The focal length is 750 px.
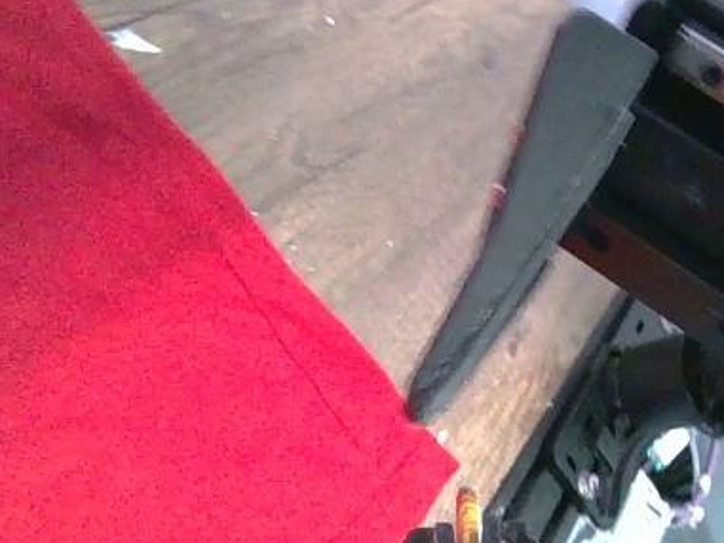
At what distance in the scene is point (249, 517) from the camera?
31.2 centimetres

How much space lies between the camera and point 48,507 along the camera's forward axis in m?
0.27

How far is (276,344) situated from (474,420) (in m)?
0.13

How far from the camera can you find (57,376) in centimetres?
28.7

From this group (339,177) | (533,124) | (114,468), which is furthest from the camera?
(339,177)

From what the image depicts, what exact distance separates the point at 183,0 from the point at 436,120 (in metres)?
0.17

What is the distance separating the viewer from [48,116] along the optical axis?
318mm

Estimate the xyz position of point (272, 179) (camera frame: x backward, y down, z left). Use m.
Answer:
(-0.381, -0.045, 0.043)

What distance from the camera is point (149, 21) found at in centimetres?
36.6

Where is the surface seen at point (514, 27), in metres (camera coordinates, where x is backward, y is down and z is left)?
(-0.574, -0.190, -0.119)

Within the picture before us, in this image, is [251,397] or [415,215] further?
[415,215]

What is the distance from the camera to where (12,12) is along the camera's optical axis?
12.67 inches

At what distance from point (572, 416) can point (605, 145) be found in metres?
0.35

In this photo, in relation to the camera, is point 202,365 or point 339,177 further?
point 339,177

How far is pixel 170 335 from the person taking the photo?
31.8cm

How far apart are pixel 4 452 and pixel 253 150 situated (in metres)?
0.18

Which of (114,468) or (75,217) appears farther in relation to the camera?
(75,217)

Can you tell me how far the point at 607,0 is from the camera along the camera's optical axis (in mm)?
681

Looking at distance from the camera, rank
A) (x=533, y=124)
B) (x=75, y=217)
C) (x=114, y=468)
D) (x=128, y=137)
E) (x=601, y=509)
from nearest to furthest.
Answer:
(x=533, y=124) → (x=114, y=468) → (x=75, y=217) → (x=128, y=137) → (x=601, y=509)

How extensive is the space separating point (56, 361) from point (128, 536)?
2.74 inches

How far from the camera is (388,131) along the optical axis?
0.45 m

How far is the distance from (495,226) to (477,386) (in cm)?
30.5

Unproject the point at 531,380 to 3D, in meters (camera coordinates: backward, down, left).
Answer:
(-0.454, 0.068, -0.106)
